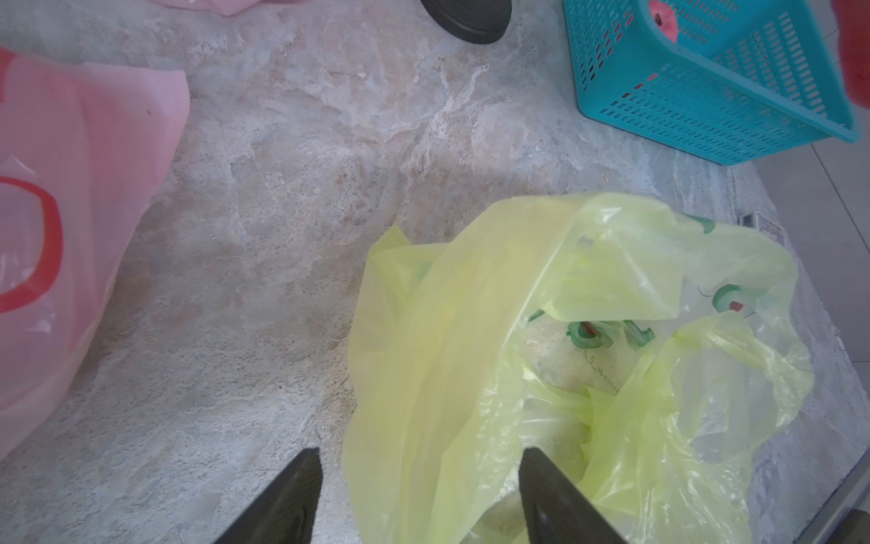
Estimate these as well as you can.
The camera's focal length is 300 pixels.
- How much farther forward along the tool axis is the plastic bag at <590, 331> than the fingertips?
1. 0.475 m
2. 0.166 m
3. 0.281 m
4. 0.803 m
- 2
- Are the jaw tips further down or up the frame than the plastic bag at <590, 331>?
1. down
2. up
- 1
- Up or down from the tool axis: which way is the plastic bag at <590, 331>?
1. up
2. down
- 2
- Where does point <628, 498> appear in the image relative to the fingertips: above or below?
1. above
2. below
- 2
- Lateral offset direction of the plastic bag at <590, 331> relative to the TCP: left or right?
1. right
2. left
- 1
